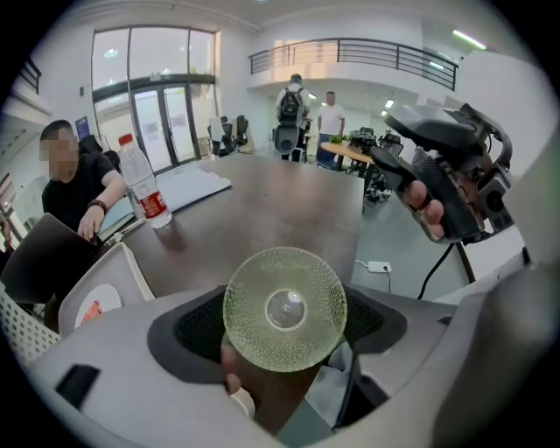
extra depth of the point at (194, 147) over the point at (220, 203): 2.958 meters
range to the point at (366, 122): 3.765 meters
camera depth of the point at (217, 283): 0.181 meters
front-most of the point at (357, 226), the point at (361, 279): The point at (357, 226)
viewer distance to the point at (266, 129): 4.816 meters
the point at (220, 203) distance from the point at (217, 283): 0.235 meters
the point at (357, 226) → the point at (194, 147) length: 4.747 meters
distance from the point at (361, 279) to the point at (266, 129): 5.940 meters
